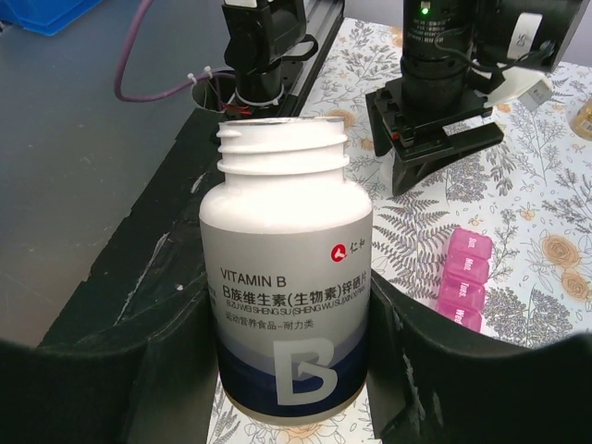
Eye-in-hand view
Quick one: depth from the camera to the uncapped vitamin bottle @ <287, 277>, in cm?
8.9 cm
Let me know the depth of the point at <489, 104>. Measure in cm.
33.4 cm
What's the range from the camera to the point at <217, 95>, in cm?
51.2 cm
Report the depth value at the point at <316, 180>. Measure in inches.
3.6 in
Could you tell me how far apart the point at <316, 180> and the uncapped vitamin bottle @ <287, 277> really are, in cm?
2.5 cm
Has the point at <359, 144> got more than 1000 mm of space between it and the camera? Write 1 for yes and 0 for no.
0
